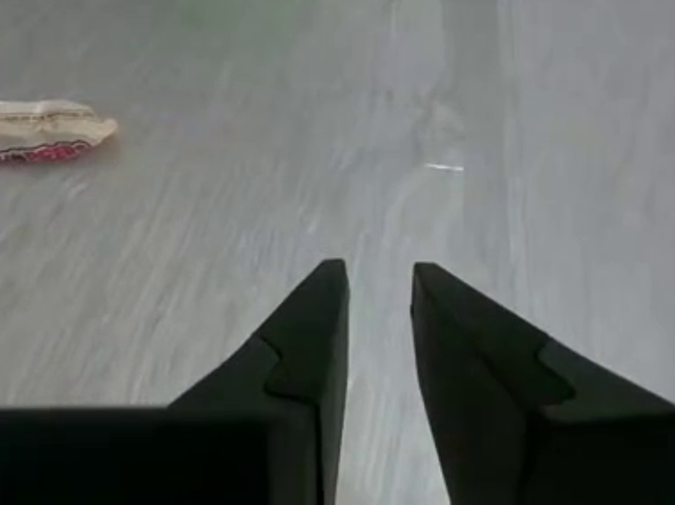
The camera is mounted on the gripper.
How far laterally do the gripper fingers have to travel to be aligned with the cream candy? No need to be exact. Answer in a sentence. The left/right gap between the gripper fingers and the cream candy measures 15 cm to the left.
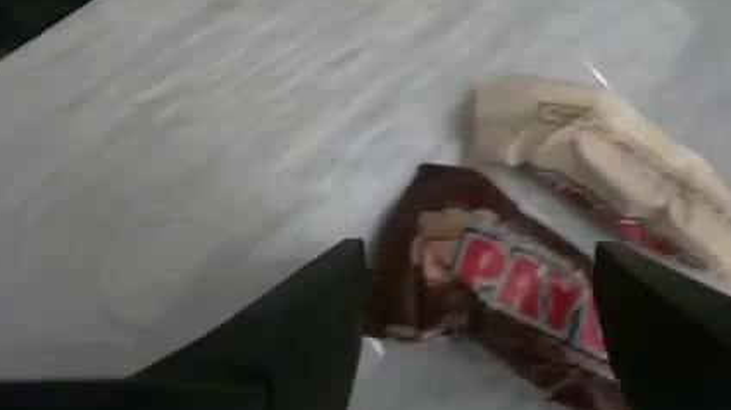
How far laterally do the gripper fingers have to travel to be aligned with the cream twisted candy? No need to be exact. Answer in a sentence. The left/right gap between the gripper fingers and the cream twisted candy measures 3 cm to the right.
